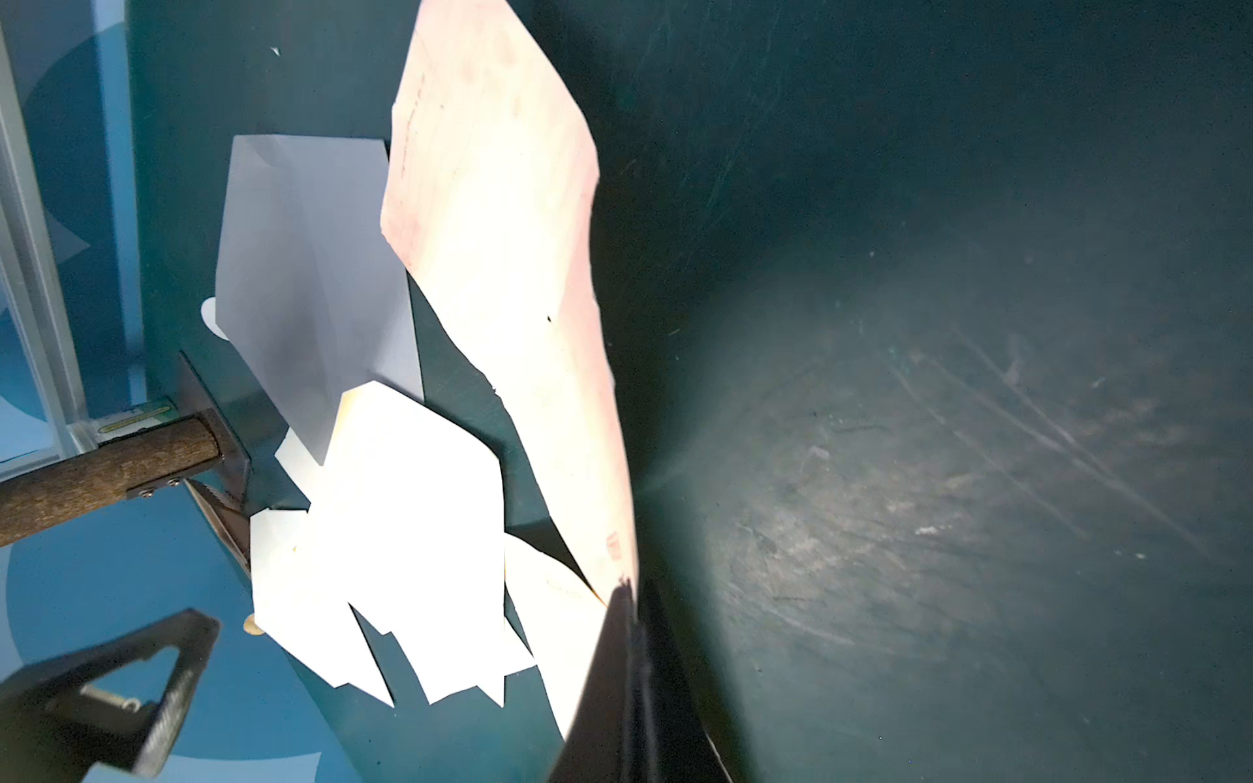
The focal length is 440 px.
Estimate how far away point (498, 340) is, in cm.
21.0
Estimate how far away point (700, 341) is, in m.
0.160
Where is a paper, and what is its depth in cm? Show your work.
Position in the image: (315, 316)
Opposite edges: (288, 136), (330, 435)
Size in the image = √((330 - 288)² + (435 - 136)²) = 302 px
Physical size ≈ 19.1 cm
Distance = focal length · physical size / size in the image = 440 · 19.1 / 302 = 27.8 cm
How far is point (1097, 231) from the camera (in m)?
0.101
